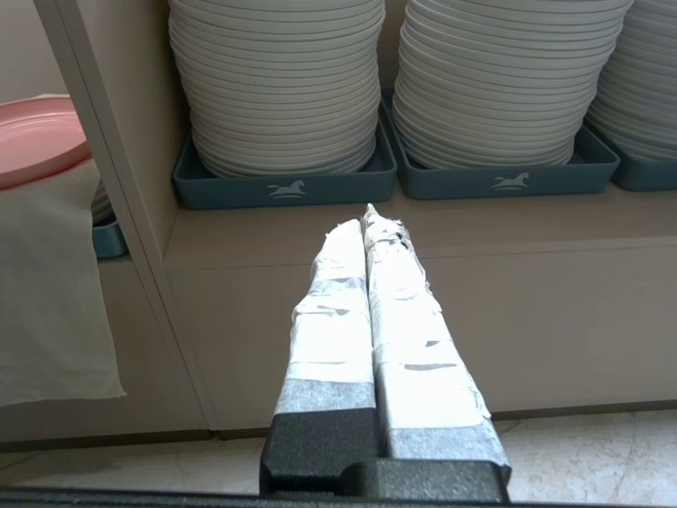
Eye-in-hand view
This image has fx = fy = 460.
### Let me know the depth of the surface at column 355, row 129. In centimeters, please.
Around 52.7 centimeters.

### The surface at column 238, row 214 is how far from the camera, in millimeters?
Around 526 millimeters.

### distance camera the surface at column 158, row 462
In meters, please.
Around 0.706 meters.

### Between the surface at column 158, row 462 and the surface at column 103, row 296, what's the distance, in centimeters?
Around 36.4 centimeters.

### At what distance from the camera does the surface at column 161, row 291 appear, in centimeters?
Around 49.6 centimeters.

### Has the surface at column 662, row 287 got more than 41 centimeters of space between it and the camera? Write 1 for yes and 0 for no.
1

